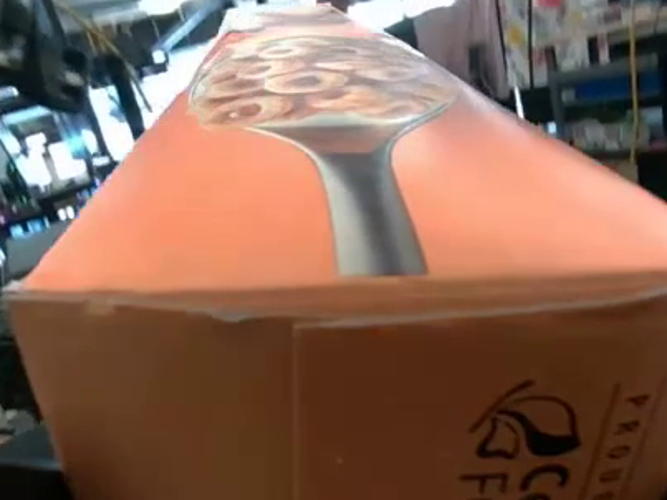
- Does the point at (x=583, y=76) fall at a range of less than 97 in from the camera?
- no
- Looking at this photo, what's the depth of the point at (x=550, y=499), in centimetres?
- About 5.3 cm.
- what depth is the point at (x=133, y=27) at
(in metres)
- 5.249 m, roughly.
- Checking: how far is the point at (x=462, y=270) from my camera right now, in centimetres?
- Approximately 4.7 cm.
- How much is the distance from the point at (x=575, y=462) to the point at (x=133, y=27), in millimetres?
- Close to 6040 mm.
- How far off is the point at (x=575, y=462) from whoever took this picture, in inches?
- About 2.0 in from the camera.
